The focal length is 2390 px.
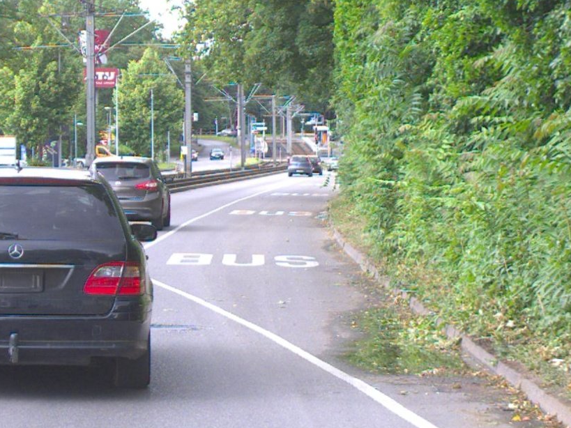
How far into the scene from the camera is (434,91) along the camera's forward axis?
2809 centimetres

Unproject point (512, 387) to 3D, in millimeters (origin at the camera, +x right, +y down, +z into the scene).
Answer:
(1519, 1163, 16177)

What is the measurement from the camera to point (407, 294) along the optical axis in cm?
2677

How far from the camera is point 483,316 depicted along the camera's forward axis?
1995cm

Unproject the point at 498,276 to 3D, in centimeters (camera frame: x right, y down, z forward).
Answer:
(180, 53, 2038)

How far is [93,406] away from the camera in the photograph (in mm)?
14841

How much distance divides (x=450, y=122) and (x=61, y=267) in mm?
13961

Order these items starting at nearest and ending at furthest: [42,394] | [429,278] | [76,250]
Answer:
[76,250]
[42,394]
[429,278]

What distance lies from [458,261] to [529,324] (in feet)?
17.7

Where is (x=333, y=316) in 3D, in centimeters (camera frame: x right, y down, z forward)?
(47, 99, 2321)

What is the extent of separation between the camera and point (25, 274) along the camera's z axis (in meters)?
14.3

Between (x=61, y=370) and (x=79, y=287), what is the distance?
694mm

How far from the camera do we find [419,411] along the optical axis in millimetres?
14756

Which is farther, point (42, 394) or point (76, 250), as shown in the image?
point (42, 394)

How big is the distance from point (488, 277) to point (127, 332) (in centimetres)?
797

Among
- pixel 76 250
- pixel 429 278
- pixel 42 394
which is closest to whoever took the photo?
pixel 76 250

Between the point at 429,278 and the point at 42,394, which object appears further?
the point at 429,278

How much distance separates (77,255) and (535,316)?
5.45 m

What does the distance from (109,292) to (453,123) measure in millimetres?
13575

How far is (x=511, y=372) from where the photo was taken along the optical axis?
17262 mm

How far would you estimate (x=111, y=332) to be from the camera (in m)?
14.4

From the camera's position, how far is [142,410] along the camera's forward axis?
14604 mm
